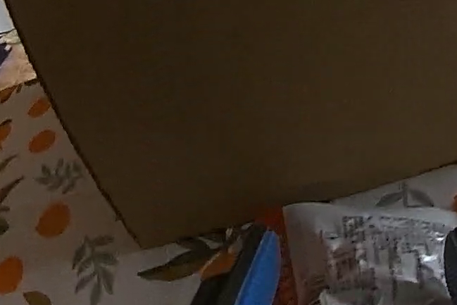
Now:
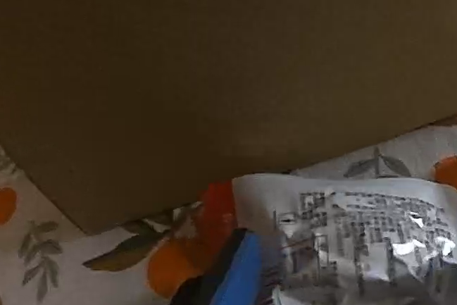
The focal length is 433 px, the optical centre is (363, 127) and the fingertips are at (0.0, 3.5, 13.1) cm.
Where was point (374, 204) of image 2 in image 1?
[404, 225]
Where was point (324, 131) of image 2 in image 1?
[361, 166]
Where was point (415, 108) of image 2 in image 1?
[438, 149]
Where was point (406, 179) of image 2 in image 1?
[430, 208]
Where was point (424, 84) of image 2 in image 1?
[446, 128]
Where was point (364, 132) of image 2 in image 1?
[393, 169]
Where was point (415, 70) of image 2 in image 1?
[439, 115]
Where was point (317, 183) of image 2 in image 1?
[355, 210]
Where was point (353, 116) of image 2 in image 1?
[387, 154]
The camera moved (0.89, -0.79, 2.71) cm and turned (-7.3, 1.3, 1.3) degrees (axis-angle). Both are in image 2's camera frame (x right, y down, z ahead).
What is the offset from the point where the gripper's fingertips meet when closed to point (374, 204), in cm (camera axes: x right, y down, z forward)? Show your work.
In image 1: (404, 225)
Lens distortion: small
Corrected for the turn = (404, 225) rotated by (7.3, -1.3, -1.3) degrees = (395, 167)
Parallax in y = 167 - 204 = -37 px
Pixels from centre = 167 - 127 = 40 px
Depth = (focal length * move down - pixels from centre * move ahead) / parallax = (433 * (-0.79) - 40 * 2.71) / (-37) = (-342.07 - 108.4) / (-37) = -450.47 / (-37) = 12.2 cm
Right of the camera = (x - centre x) * depth / focal length = (374 - 363) * 12.2 / 433 = 0.3 cm
Down from the camera = (y - centre y) * depth / focal length = (204 - 127) * 12.2 / 433 = 2.2 cm
From the fingertips = (right, down, depth) - fingertips = (0.3, 2.2, 12.2) - (0.0, 3.5, 13.1) = (0.3, -1.3, -0.9) cm
If I closed now, would that point be between the fingertips? maybe
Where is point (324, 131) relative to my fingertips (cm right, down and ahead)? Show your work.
In image 1: (361, 166)
Lens distortion: small
Corrected for the turn = (361, 166) rotated by (7.3, -1.3, -1.3) degrees = (351, 111)
Parallax in x = 351 - 324 = 27 px
Pixels from centre = 351 - 363 = -12 px
Depth = (focal length * move right - pixels from centre * move ahead) / parallax = (433 * 0.89 - (-12) * 2.71) / 27 = (385.37 - (-32.52)) / 27 = 417.89 / 27 = 15.5 cm
Right of the camera = (x - centre x) * depth / focal length = (324 - 363) * 15.5 / 433 = -1.4 cm
Down from the camera = (y - centre y) * depth / focal length = (131 - 127) * 15.5 / 433 = 0.1 cm
From the fingertips = (right, down, depth) - fingertips = (-1.4, 0.1, 15.5) - (0.0, 3.5, 13.1) = (-1.4, -3.4, 2.4) cm
If I closed now, would that point be between the fingertips? no
